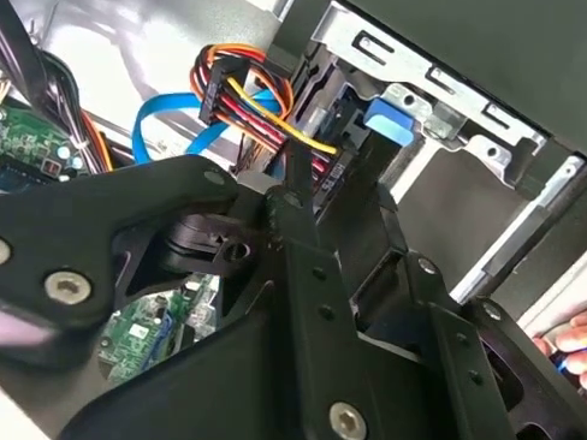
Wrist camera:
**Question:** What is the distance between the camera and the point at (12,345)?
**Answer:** 6.5cm

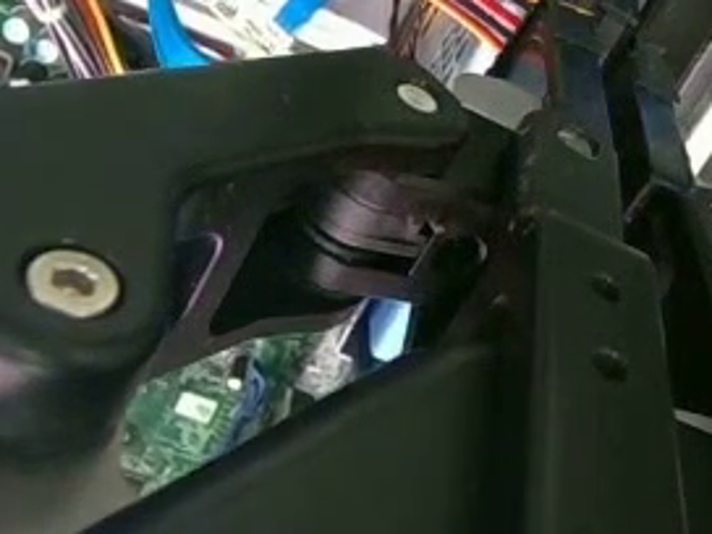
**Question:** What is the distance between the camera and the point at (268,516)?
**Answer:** 7.2cm

